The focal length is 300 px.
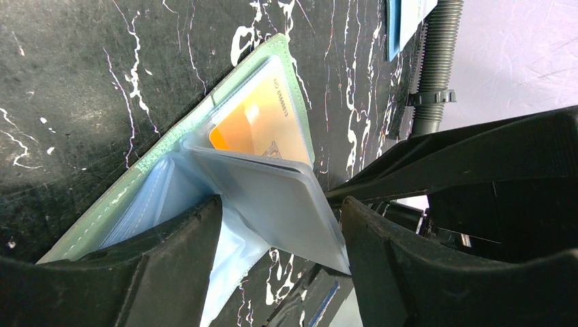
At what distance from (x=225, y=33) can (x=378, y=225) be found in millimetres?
105

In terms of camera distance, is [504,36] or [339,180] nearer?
[339,180]

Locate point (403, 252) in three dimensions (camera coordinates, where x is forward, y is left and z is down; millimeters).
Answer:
(76, -31, 22)

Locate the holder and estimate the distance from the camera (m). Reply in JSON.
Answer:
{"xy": [102, 211], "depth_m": 0.102}

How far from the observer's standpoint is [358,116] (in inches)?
11.97

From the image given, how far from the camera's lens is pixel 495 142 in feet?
0.380

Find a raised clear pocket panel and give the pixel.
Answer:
(286, 197)

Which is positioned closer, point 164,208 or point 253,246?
point 164,208

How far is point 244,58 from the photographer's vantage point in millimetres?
147

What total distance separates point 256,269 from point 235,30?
0.152 m

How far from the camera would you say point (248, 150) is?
150mm

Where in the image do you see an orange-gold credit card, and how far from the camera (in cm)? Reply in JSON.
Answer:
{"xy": [251, 130], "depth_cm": 14.8}

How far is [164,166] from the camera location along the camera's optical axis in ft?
0.389

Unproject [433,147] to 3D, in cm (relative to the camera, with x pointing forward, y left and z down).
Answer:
(16.1, -8.3, -1.0)

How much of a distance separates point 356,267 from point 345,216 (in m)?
0.026

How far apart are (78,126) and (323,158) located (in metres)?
0.191

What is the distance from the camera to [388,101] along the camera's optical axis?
1.255 ft

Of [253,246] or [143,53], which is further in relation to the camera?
[253,246]

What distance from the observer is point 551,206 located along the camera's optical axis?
0.119 meters

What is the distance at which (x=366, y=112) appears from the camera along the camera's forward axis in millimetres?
320
